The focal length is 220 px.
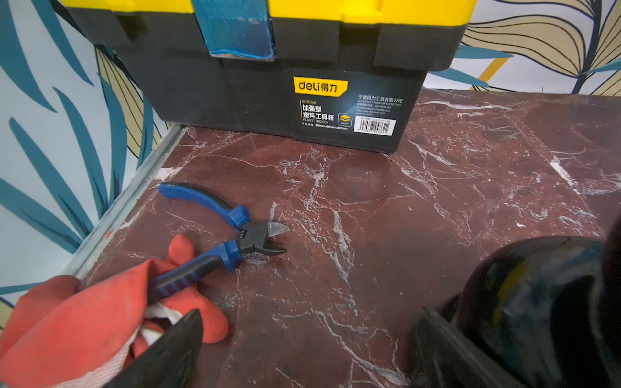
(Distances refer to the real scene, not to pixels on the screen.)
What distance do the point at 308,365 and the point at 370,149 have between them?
0.694ft

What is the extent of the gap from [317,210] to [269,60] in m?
0.139

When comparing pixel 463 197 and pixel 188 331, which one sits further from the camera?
pixel 463 197

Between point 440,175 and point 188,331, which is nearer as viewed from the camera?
point 188,331

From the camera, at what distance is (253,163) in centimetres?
26.5

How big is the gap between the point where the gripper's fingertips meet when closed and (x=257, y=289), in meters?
0.099

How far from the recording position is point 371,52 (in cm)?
17.8

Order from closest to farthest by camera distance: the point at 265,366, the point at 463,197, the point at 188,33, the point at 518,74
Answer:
1. the point at 265,366
2. the point at 188,33
3. the point at 463,197
4. the point at 518,74

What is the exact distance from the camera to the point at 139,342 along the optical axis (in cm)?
14.5

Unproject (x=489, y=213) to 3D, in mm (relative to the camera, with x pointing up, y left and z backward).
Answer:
(-19, -178, -217)

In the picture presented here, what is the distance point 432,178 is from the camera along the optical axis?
0.244 m

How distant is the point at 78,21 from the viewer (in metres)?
0.211

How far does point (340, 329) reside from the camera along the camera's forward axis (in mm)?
163

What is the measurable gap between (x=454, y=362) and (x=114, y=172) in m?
0.395

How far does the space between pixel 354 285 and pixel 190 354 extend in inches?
5.02

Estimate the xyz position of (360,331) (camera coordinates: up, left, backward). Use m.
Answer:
(-0.096, -0.037, -0.162)

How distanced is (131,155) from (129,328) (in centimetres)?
26.8

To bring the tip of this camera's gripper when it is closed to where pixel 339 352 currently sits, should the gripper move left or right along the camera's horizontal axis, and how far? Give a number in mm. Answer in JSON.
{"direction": "right", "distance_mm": 20}

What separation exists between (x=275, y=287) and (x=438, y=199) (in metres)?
0.183

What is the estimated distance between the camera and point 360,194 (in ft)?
0.767

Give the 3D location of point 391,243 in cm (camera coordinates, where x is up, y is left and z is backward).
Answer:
(-4.3, -7.6, -20.1)

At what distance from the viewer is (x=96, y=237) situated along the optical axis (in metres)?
0.229

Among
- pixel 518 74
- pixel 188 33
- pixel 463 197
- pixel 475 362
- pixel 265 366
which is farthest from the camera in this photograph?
pixel 518 74

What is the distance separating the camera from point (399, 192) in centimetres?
23.4

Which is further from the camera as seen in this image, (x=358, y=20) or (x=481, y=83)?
(x=481, y=83)

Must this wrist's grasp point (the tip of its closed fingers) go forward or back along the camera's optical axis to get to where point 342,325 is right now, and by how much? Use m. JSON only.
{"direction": "forward", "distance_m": 0.069}

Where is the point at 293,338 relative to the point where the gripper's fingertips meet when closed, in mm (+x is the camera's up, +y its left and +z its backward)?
(-50, 12, -65)
